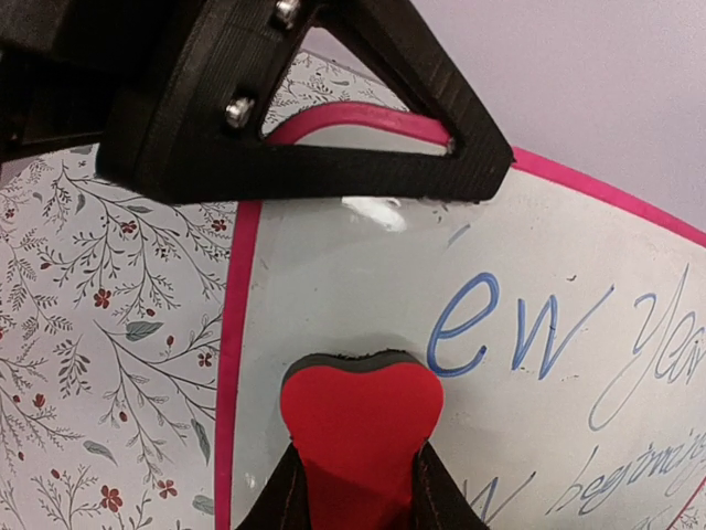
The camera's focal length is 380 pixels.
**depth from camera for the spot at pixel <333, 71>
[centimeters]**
51.3 centimeters

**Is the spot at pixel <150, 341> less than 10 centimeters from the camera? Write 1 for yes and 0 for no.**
0

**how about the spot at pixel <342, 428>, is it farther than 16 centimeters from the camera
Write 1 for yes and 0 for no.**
0

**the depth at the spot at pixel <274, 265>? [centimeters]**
8.7 centimeters

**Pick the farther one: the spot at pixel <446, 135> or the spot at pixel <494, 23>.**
the spot at pixel <494, 23>

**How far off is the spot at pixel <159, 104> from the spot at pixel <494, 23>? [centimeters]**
49.0 centimeters

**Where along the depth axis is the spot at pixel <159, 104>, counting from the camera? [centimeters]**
5.1 centimeters

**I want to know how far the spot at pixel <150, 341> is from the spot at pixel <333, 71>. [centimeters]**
44.9 centimeters

